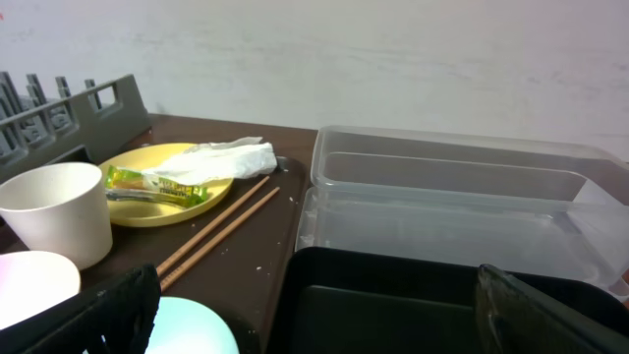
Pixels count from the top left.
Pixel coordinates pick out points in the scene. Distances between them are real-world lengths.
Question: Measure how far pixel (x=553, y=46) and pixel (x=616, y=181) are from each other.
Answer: 0.277 metres

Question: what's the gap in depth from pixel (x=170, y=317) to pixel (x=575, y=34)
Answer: 0.256 metres

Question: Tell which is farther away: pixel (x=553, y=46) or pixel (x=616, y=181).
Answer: pixel (x=553, y=46)

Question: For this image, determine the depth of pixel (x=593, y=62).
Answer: 0.498 metres

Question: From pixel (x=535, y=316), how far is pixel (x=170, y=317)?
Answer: 0.230 metres

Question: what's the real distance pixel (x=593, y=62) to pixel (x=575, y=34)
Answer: 0.056 metres

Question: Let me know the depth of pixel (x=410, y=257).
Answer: 0.335 metres

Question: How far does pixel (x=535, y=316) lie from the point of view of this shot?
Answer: 0.070 metres

